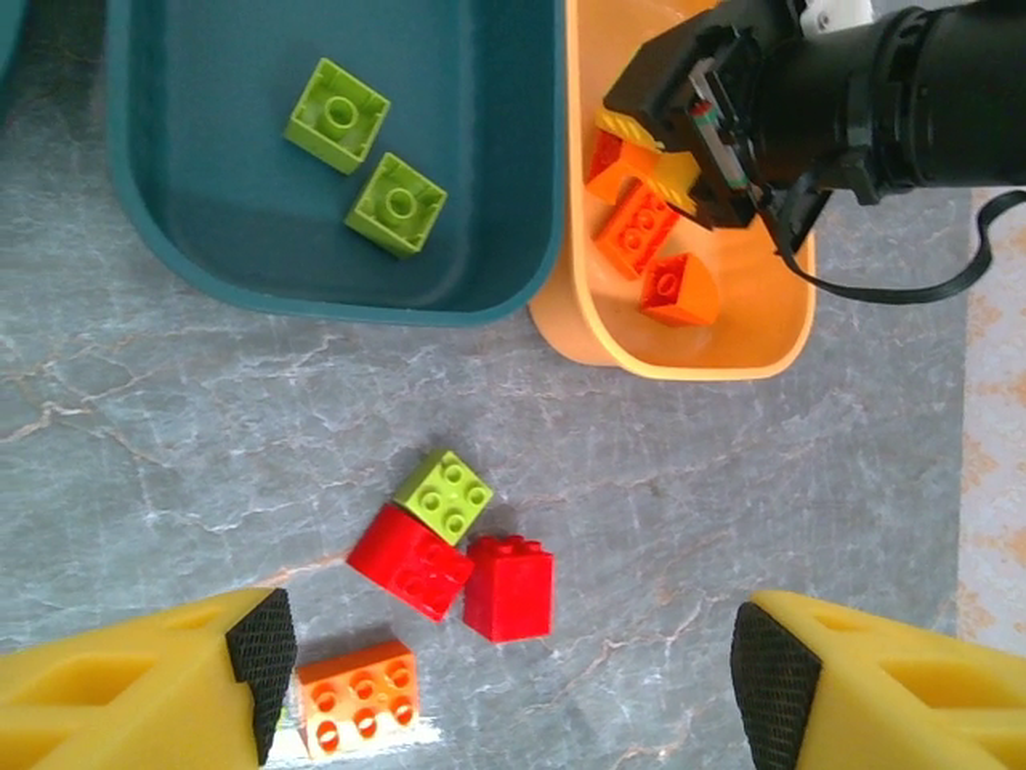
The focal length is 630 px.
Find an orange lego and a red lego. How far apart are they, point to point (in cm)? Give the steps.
Orange lego: at (358, 697), depth ≈ 26.0 cm
Red lego: at (396, 554), depth ≈ 27.7 cm
Gap in the image plane ≈ 5.7 cm
Depth gap = 27.7 − 26.0 = 1.7 cm
Distance = √(gap in the image plane² + depth gap²) = √(5.7² + 1.7²) = 5.9 cm
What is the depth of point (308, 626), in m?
0.273
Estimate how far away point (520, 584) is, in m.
0.290
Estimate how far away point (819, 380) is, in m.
0.455
